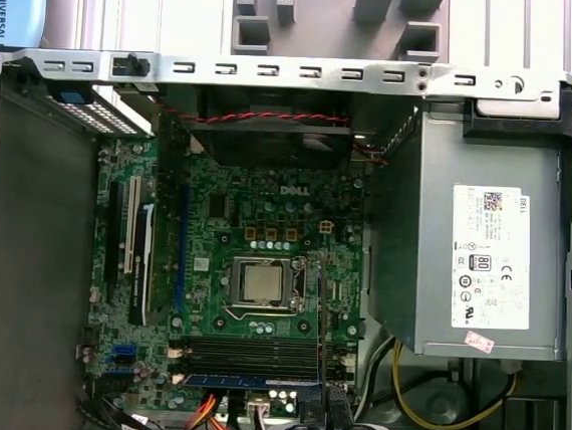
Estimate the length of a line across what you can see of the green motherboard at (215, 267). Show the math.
True span ~ 24.3 cm
Edges: (93, 258), (362, 279)
Span in the image = sqrt((362 - 93)**2 + (279 - 258)**2) = 270 px
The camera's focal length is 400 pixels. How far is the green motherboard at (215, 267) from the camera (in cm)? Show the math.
Depth = focal length * true span / span in the image = 400 * 24.3 / 270 = 36.0 cm
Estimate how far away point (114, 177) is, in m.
0.36
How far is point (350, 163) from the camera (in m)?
0.36
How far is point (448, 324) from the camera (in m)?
0.21
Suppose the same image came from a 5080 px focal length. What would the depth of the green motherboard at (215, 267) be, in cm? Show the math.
Depth = focal length * true span / span in the image = 5080 * 24.3 / 270 = 457.2 cm
